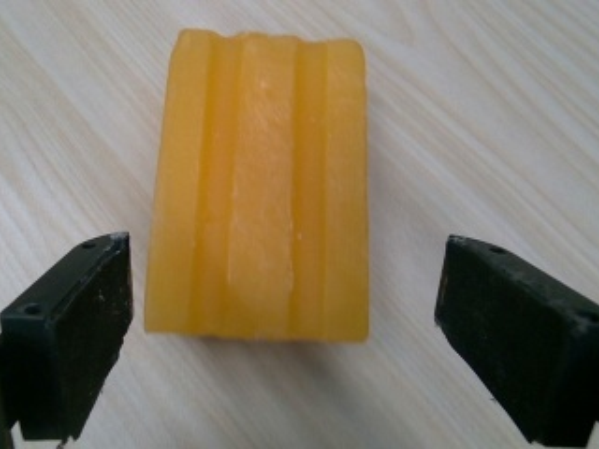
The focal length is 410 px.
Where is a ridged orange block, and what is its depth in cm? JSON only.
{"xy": [257, 275], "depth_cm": 12.7}
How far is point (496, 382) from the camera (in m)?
0.075
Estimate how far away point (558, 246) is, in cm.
16.4
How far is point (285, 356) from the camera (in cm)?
15.1
